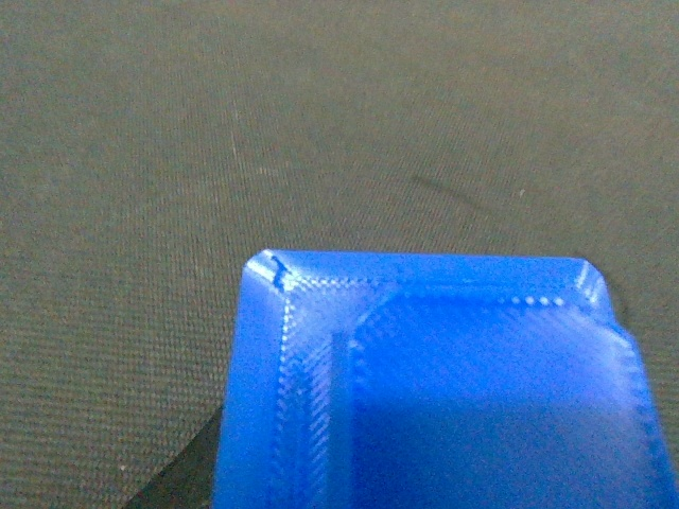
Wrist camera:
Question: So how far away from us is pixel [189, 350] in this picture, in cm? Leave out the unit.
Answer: 12.7

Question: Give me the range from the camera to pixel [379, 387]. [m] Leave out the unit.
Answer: 0.058

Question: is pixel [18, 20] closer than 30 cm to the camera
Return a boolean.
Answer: true

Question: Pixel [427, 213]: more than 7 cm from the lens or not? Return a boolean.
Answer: true

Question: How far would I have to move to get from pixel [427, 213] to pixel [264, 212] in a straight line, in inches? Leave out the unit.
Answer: 2.3

